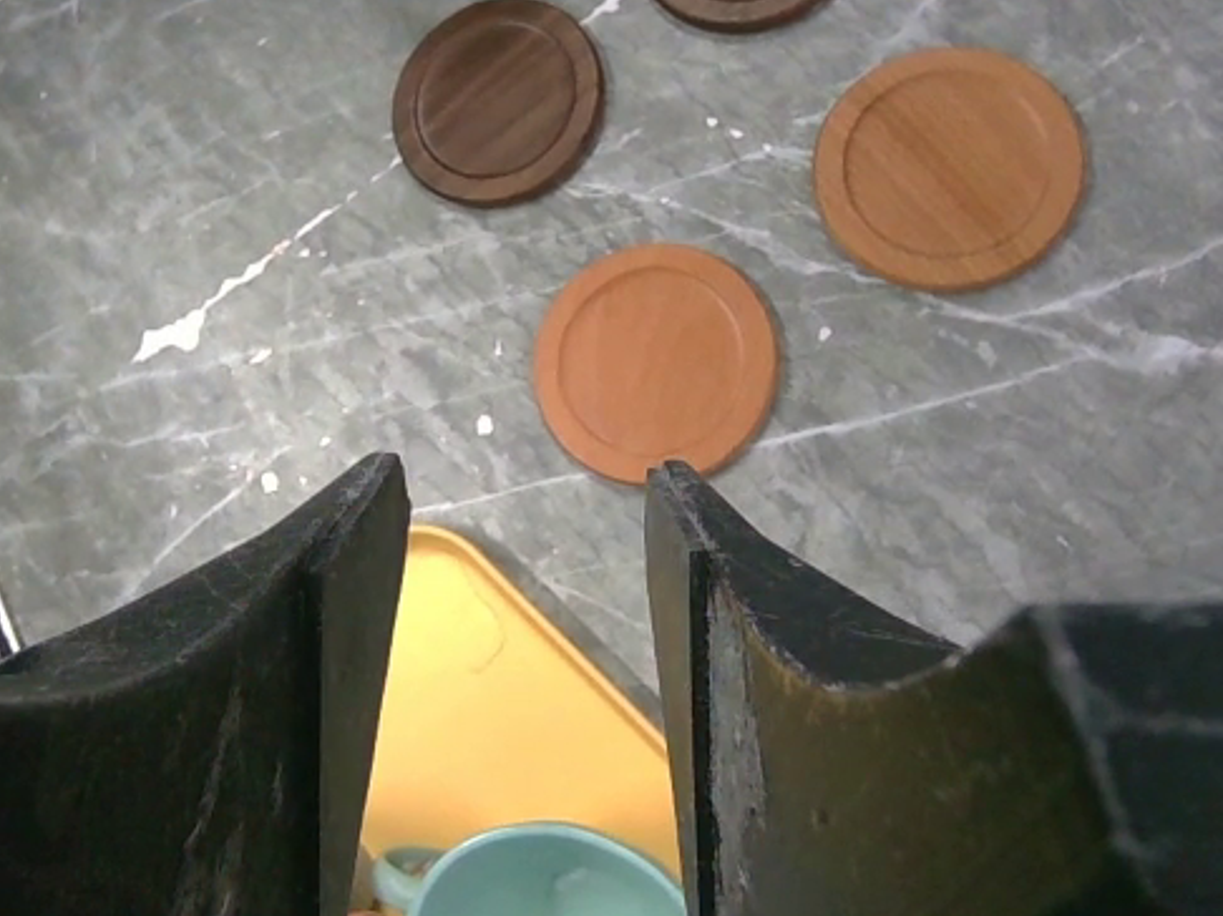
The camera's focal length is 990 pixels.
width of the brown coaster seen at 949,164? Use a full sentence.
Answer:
To grasp the brown coaster seen at 949,164, the gripper must open about 90 mm.
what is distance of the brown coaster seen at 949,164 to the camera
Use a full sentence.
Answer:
Relative to the camera, the brown coaster seen at 949,164 sits at a depth of 347 mm.
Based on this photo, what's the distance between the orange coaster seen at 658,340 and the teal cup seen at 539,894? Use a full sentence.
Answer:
The Euclidean distance from the orange coaster seen at 658,340 to the teal cup seen at 539,894 measures 192 mm.
